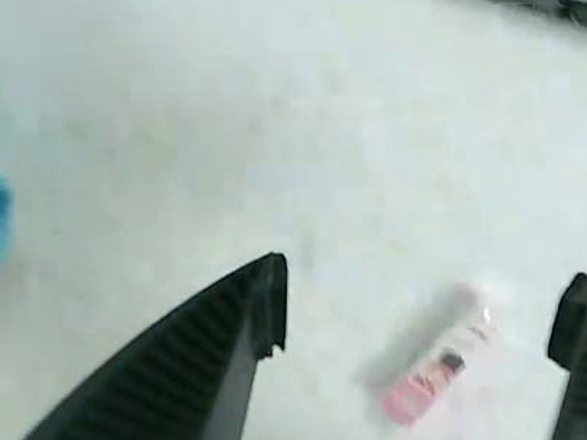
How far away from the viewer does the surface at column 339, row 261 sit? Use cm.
Roughly 26.8cm.
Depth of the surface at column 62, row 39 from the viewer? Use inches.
Roughly 12.1in.
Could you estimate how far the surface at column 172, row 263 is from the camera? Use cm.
Roughly 28.6cm.
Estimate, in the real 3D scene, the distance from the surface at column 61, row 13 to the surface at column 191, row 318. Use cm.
Roughly 24.0cm.
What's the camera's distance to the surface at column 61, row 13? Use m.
Roughly 0.309m.
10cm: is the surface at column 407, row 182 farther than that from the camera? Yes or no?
Yes.
